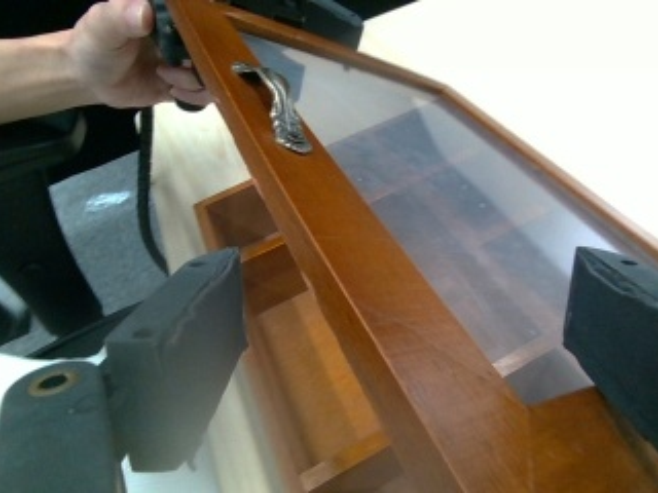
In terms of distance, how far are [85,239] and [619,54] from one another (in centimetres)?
163.4

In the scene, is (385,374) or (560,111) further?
(560,111)

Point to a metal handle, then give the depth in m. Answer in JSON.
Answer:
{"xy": [280, 101], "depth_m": 0.161}

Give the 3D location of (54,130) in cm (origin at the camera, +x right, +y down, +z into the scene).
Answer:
(-23.2, -9.9, 39.8)

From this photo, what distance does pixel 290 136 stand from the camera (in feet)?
0.49

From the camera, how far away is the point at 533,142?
34.9 cm

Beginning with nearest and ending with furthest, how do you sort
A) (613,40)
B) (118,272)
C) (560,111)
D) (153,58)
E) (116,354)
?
1. (116,354)
2. (153,58)
3. (560,111)
4. (613,40)
5. (118,272)

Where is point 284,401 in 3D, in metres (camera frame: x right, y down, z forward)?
(-0.024, 0.086, 0.250)

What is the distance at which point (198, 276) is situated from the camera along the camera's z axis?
0.08m

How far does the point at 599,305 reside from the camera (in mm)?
82

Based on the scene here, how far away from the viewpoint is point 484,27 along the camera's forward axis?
0.49 m

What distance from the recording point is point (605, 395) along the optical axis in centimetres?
8.2

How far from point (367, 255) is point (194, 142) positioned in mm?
406

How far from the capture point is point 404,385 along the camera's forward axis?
9.0cm

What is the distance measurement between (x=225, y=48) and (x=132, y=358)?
165mm

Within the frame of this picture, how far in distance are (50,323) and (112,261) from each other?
1.00 m

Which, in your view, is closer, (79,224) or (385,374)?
(385,374)

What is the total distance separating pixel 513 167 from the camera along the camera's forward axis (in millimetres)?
261
